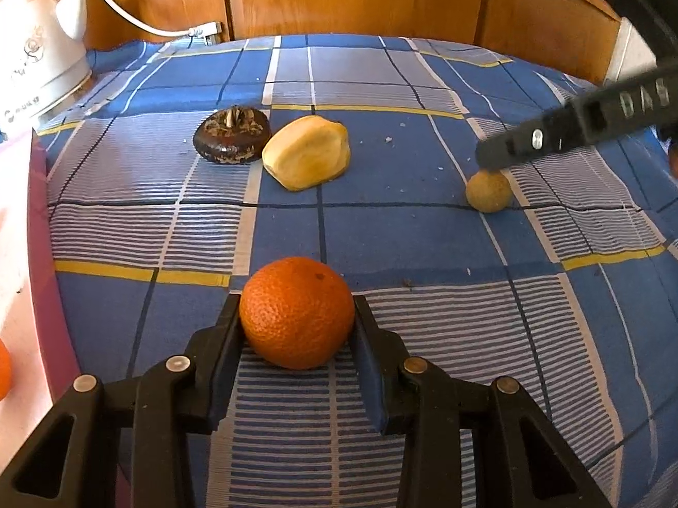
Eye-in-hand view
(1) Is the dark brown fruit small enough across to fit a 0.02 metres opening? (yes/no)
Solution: no
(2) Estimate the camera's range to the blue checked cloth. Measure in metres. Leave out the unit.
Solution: 0.179
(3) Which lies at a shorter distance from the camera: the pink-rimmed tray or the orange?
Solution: orange
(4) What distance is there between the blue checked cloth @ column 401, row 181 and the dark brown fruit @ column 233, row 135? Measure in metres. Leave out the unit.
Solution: 0.102
